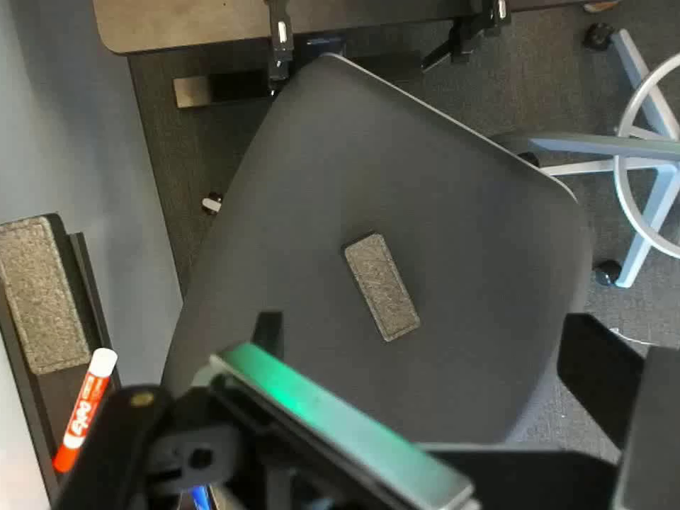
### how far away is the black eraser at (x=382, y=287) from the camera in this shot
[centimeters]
63

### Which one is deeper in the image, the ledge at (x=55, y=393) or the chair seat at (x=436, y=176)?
chair seat

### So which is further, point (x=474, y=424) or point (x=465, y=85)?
point (x=465, y=85)

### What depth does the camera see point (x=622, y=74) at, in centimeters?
137

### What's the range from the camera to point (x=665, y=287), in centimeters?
145

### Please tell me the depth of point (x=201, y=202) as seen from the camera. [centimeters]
130

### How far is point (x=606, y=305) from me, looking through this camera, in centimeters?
144

